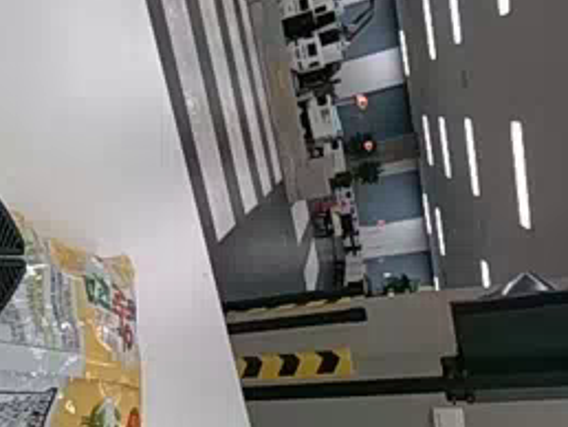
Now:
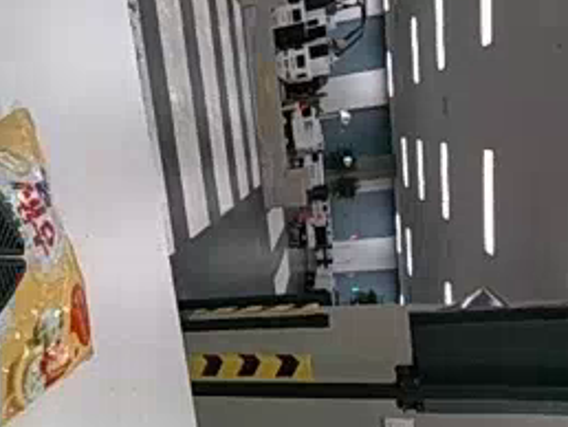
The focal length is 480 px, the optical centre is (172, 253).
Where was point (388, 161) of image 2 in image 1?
[410, 141]
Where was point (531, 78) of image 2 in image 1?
[556, 43]
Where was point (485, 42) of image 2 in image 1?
[503, 11]
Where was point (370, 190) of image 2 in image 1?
[394, 172]
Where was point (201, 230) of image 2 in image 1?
[228, 230]
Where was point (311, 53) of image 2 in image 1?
[322, 41]
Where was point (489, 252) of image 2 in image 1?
[525, 225]
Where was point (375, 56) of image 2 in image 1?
[387, 36]
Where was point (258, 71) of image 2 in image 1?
[270, 65]
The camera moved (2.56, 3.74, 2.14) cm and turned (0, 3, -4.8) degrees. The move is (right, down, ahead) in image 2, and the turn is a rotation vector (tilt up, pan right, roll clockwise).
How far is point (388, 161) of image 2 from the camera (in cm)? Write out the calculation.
Same point in image 1: (410, 141)
Lens distortion: small
Without the rotation = (410, 141) rotated by (0, -3, 4.8) degrees = (388, 163)
Shift in y = 163 - 161 = 2 px, too small to triangulate
Estimated depth ~ 1287.5 cm
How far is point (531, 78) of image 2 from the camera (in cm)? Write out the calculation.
Same point in image 1: (556, 43)
Lens distortion: small
Without the rotation = (556, 43) rotated by (0, -3, 4.8) degrees = (532, 82)
Shift in y = 82 - 78 = 4 px, too small to triangulate
Estimated depth ~ 425.9 cm
